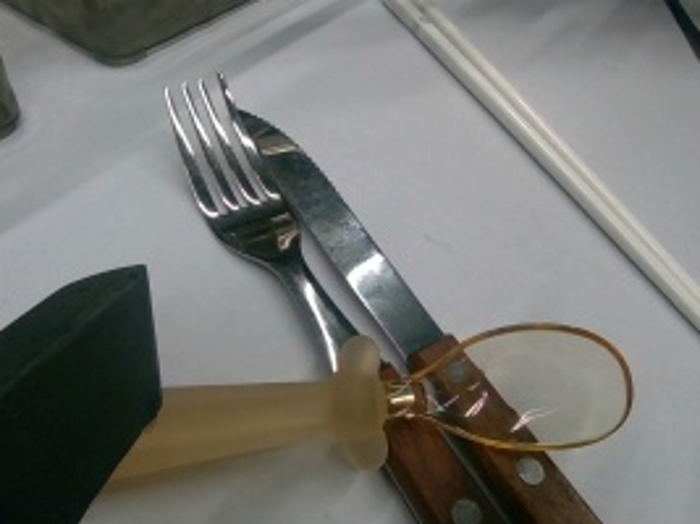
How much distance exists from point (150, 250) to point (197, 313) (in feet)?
0.08

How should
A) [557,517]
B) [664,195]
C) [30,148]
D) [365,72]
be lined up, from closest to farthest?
[557,517], [30,148], [664,195], [365,72]

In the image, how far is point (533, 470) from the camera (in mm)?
118

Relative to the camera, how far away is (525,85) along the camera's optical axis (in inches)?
9.19

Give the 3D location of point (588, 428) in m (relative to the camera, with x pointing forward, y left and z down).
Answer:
(0.137, -0.058, 0.041)

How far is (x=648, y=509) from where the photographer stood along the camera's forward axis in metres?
0.13

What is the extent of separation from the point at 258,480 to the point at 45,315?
67 mm

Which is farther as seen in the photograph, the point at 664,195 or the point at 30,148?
the point at 664,195

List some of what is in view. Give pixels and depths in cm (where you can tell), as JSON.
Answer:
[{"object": "serrated knife", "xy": [350, 247], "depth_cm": 15.9}, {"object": "clear amber spoon", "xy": [533, 386]}, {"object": "fork", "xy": [229, 179], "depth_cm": 17.2}]

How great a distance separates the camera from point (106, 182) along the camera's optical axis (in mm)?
172

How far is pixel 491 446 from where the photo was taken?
0.391ft

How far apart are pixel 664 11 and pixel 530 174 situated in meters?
0.18

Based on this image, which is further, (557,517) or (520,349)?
(520,349)

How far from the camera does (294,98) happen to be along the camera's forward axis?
0.21m

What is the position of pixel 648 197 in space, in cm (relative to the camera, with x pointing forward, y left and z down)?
(19.6, -10.7, -2.3)

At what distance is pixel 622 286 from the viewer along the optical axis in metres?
0.17

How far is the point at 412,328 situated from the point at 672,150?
147 mm

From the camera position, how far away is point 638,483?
0.426 ft
